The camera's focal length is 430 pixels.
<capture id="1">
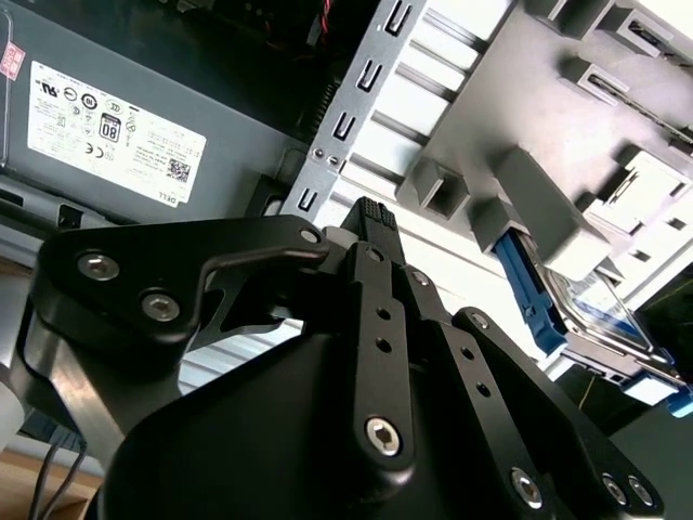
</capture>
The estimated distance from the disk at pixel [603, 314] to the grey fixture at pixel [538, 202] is 9.3 centimeters.
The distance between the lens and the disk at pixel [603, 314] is 29.6 centimeters.
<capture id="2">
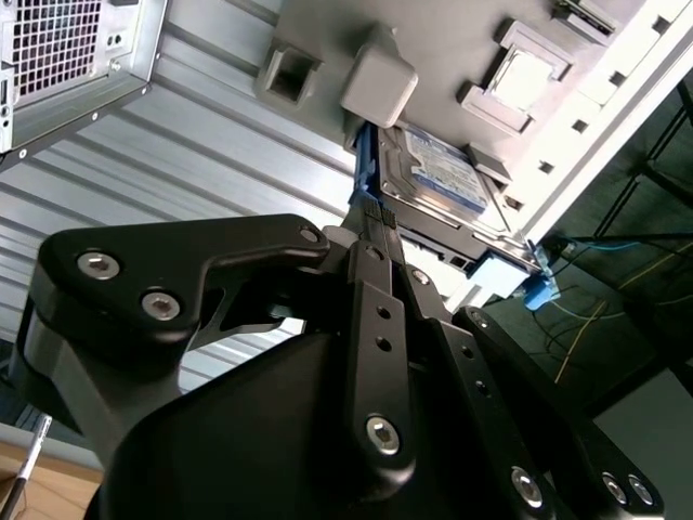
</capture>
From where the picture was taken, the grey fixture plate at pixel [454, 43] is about 30.8 centimeters away.
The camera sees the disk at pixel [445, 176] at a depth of 27.1 centimeters.
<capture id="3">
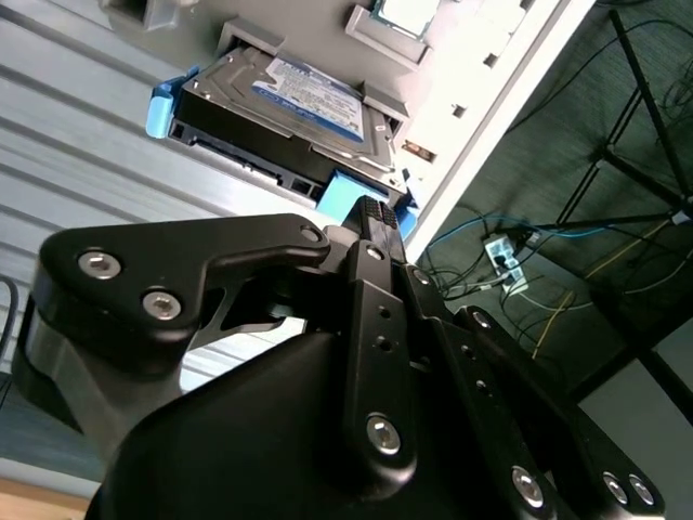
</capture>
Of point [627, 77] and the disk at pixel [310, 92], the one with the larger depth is point [627, 77].
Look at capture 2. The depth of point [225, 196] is 39.0 centimeters.
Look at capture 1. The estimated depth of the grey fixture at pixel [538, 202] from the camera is 28.3 centimeters.
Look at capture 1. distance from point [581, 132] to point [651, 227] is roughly 12.8 centimeters
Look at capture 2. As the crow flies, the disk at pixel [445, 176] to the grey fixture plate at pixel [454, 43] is 11.2 centimeters.
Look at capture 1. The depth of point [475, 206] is 37.9 centimeters.
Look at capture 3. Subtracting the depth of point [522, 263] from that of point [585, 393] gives 29.5 centimeters.
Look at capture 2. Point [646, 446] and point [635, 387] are 21.1 centimeters apart.
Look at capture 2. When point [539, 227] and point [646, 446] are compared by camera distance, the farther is point [646, 446].
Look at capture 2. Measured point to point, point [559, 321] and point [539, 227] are 128.6 centimeters apart.
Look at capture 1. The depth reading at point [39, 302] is 6.9 centimeters.
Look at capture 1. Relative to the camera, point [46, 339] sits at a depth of 7.2 centimeters.
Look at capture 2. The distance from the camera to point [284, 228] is 11.2 centimeters.
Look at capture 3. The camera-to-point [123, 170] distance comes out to 34.6 centimeters.
